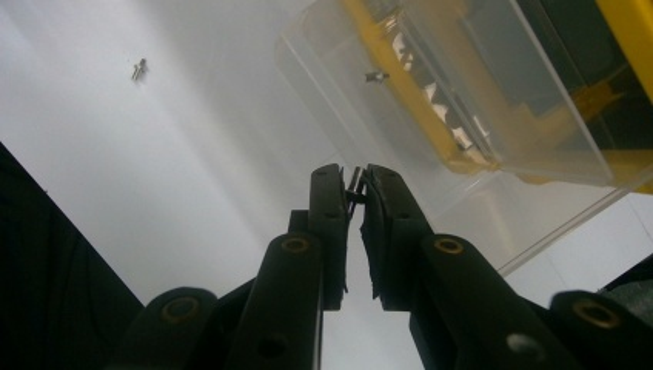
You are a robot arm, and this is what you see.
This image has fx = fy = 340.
**quick check: point (33, 202) or point (282, 262) closer to cam? Tell me briefly.**
Closer: point (282, 262)

**i need the depth for point (638, 170)
Use cm. Round it. Tell me briefly.**
Estimated at 13 centimeters.

**Does point (604, 318) or point (387, 282) sit farther from the camera? Tell me briefly.**
Point (387, 282) is more distant.

**What's the camera depth reading for point (331, 67), in cm? Round it. Tell me briefly.**
I'd say 30 centimeters.

**depth of point (159, 110)
Use cm. Round it. Tell me briefly.**
About 29 centimeters from the camera.

**How distant is point (387, 282) from point (159, 110), in cm? Round it. Tell me briefly.**
The distance is about 28 centimeters.

